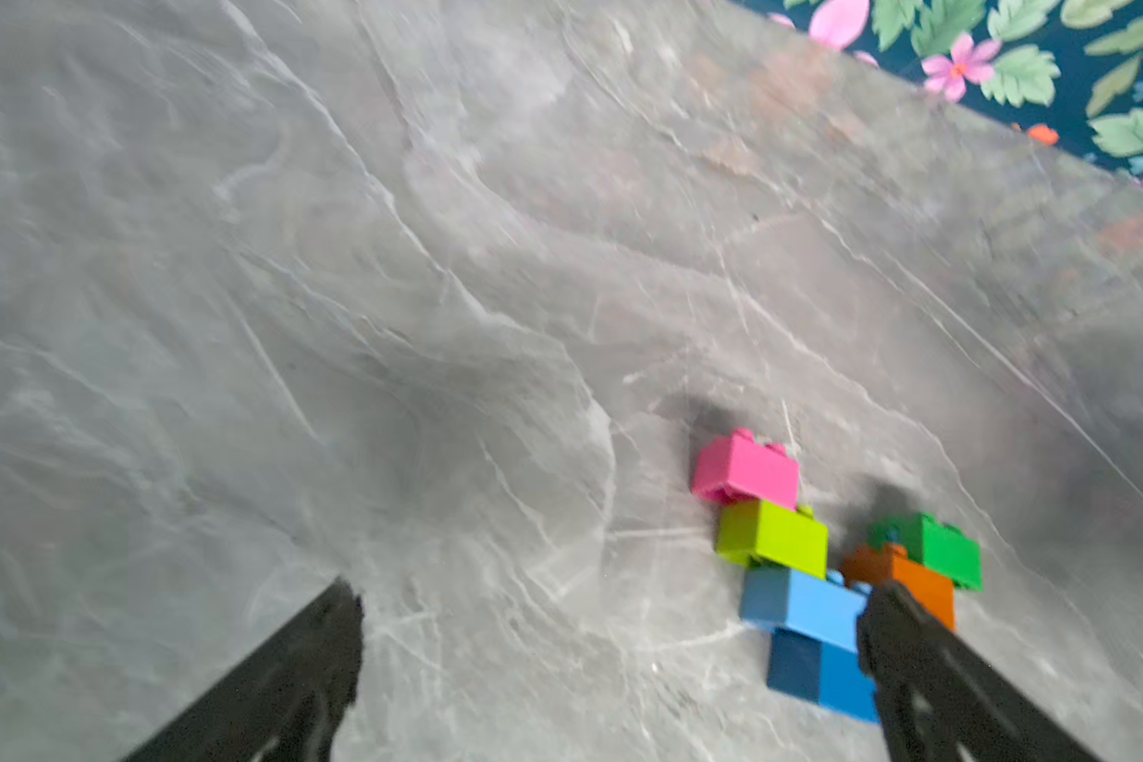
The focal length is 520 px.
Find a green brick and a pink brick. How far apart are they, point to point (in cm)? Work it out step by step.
Green brick: pixel (767, 533), depth ≈ 19.7 cm
Pink brick: pixel (742, 469), depth ≈ 20.4 cm
Offset across the image ≈ 2.2 cm
Depth offset = 20.4 - 19.7 = 0.7 cm
Straight-line distance = sqrt(offset across the image^2 + depth offset^2) = sqrt(2.2^2 + 0.7^2) = 2.3 cm
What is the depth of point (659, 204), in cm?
28.4
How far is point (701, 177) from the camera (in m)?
0.303
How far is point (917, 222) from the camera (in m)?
0.360
